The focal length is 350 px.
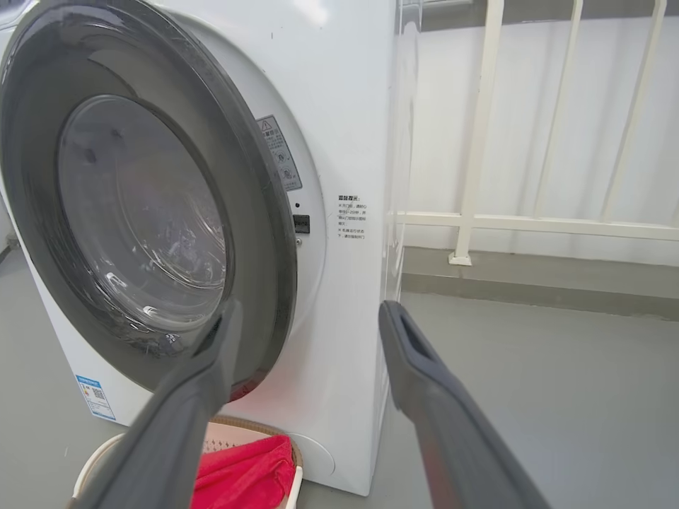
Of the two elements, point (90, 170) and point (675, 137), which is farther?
point (675, 137)

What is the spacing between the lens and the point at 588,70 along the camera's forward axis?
3.294 feet

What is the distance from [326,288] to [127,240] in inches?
13.33

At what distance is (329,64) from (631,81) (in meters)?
1.095

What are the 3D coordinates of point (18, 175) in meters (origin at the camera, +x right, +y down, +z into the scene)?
(-0.429, -0.106, 0.403)

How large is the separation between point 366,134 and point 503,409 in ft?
2.132

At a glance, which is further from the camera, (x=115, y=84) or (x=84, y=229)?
(x=84, y=229)

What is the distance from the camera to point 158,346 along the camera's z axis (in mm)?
463

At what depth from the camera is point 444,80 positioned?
1063 mm

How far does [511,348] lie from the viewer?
90.2cm

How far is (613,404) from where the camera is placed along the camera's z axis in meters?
0.736

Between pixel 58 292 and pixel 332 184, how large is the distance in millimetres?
451

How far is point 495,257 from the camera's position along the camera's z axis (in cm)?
124.8

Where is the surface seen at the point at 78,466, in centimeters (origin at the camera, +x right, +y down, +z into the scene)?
(-47.6, 39.0, 56.4)

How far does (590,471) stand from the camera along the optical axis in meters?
0.599

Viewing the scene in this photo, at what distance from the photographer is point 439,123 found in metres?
1.110

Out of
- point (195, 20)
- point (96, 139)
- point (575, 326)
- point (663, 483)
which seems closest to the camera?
point (195, 20)

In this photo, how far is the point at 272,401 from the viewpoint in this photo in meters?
0.487

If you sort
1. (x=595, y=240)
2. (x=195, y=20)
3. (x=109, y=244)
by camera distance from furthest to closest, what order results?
(x=595, y=240), (x=109, y=244), (x=195, y=20)

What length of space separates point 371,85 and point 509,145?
3.129ft

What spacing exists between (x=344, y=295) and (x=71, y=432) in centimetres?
68.3

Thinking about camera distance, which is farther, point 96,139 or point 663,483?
point 663,483

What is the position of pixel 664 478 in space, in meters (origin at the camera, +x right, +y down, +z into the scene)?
(0.521, 0.359, 0.586)
